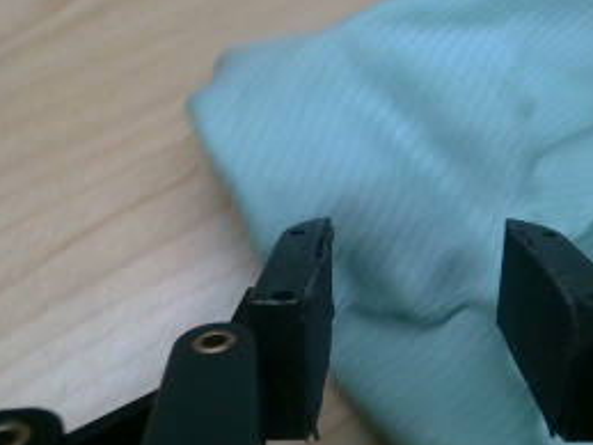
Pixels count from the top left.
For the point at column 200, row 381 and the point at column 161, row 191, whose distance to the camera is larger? The point at column 161, row 191
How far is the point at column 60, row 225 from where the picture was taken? 14.6 cm
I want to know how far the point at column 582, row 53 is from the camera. 15.5 cm
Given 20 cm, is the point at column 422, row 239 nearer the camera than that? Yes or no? Yes
